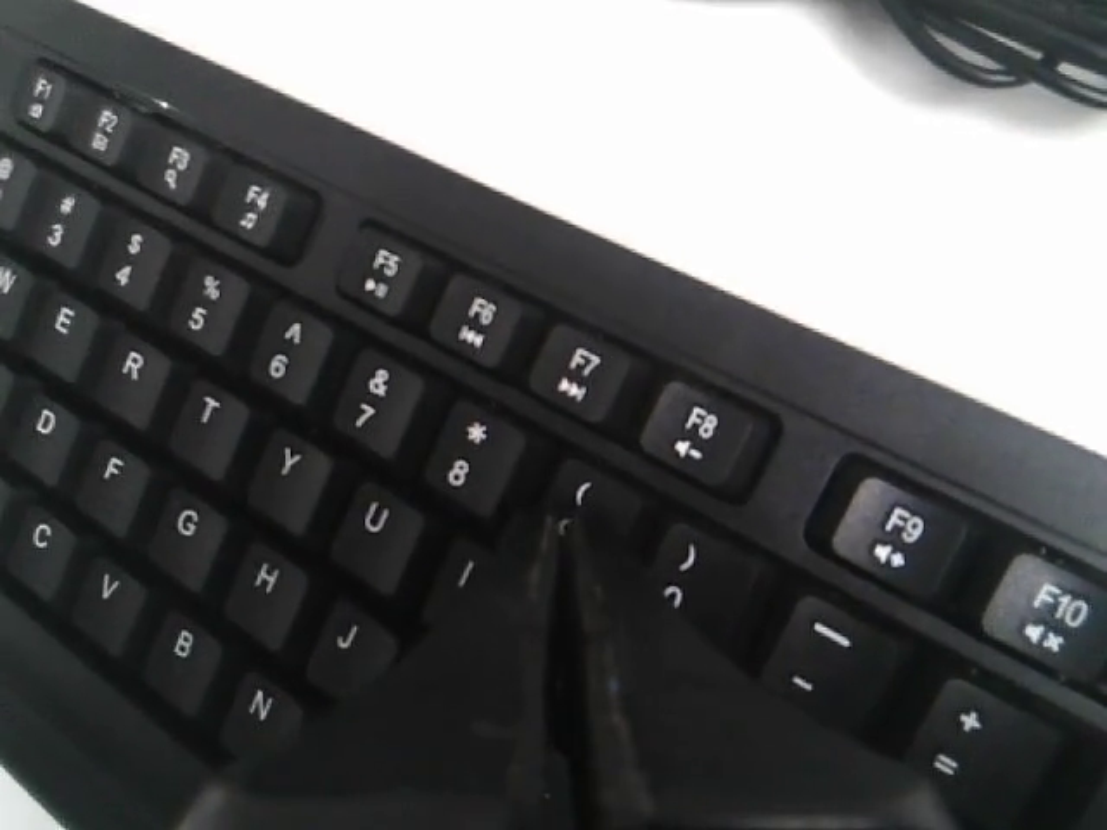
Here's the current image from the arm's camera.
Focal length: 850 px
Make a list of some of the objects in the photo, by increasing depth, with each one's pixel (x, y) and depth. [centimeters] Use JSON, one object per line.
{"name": "black coiled cable", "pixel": [1059, 45], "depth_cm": 11.9}
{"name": "black keyboard", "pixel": [281, 383], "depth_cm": 14.5}

